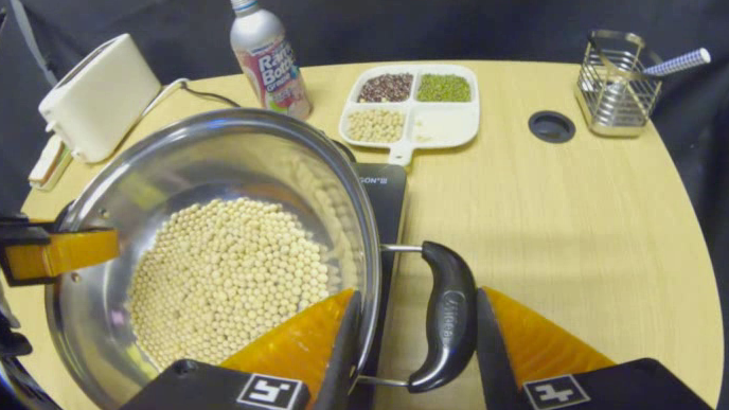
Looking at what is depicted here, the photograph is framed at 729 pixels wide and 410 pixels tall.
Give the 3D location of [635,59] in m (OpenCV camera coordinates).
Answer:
(0.300, -0.178, 0.258)

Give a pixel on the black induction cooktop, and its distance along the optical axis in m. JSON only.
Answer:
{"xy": [383, 190], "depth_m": 0.268}

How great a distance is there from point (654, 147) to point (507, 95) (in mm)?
195

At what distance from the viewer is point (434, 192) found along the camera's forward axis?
0.309 metres

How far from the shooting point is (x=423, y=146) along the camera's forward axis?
330 millimetres

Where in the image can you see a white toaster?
[98,93]

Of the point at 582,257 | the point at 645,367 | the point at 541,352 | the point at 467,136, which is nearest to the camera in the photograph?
the point at 645,367

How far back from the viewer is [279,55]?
1.124ft

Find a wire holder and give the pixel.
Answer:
(612,84)

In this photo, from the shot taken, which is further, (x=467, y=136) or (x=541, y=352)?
(x=467, y=136)

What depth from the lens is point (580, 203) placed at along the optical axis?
0.265m

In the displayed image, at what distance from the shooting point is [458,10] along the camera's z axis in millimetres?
463

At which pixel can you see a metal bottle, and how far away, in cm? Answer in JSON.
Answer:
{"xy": [267, 58], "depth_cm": 33.7}

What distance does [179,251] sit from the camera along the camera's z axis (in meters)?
0.261

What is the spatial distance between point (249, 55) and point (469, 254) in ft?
1.055

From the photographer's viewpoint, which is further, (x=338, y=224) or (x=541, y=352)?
(x=338, y=224)

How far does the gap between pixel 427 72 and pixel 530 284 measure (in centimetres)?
32.5

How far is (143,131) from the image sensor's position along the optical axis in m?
0.522

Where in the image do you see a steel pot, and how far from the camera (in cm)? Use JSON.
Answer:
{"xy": [189, 168], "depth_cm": 26.9}

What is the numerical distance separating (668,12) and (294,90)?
641mm

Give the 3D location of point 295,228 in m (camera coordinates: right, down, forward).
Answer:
(-0.052, 0.020, 0.250)

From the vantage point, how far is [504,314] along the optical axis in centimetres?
12.1
